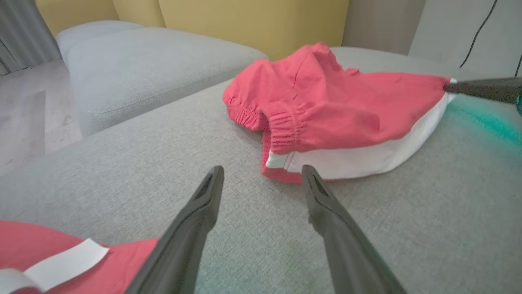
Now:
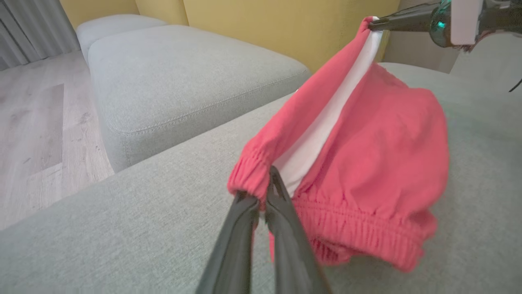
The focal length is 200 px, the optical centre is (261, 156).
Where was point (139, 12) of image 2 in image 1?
[119, 18]
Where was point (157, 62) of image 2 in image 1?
[129, 56]
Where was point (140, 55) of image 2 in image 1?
[114, 52]
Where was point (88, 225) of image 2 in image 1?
[55, 162]
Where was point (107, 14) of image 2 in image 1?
[86, 21]
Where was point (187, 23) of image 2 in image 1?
[164, 25]
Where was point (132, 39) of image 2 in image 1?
[108, 40]
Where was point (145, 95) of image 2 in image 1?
[116, 82]
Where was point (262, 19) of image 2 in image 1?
[228, 16]
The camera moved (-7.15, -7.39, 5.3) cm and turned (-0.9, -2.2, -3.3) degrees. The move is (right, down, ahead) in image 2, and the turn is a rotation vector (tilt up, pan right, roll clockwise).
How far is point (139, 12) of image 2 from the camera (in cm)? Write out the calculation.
In image 1: (119, 18)
Lens distortion: too large to triangulate
Depth: about 184.6 cm
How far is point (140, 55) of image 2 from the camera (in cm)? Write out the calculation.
In image 1: (114, 52)
Lens distortion: too large to triangulate
Depth: about 61.8 cm
